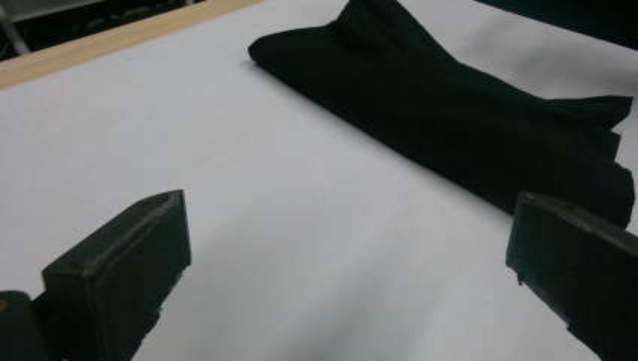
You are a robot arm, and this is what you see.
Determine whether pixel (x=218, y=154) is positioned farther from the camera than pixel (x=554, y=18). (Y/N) N.
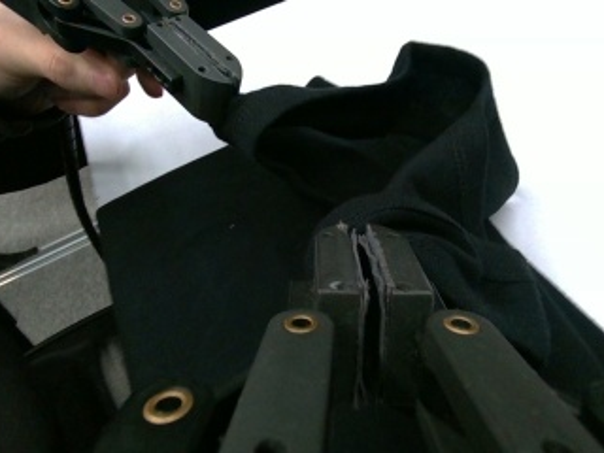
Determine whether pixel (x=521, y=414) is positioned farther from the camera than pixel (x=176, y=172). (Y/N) N.
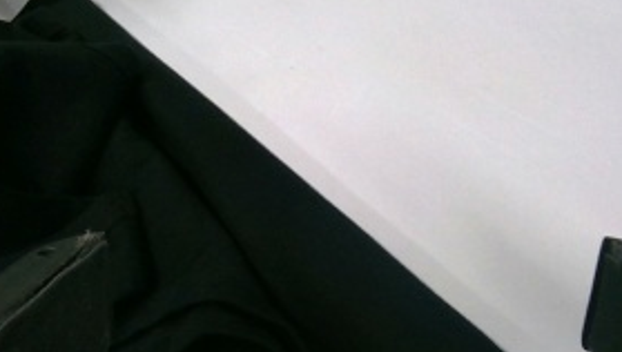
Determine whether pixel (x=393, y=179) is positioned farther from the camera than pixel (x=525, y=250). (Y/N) Y.
